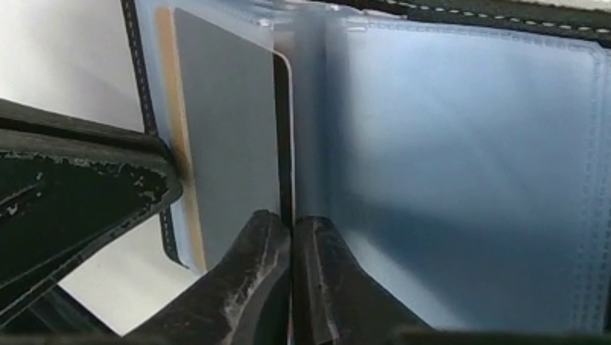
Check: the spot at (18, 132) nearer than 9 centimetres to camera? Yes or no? no
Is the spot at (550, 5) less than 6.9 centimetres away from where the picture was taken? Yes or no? no
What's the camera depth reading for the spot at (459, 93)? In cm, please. 12.3 centimetres
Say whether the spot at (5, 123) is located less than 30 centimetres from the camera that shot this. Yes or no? yes
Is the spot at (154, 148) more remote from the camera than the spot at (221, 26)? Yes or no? yes
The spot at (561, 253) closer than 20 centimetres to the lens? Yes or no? yes
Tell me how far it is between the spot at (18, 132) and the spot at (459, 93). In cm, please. 11.5 centimetres
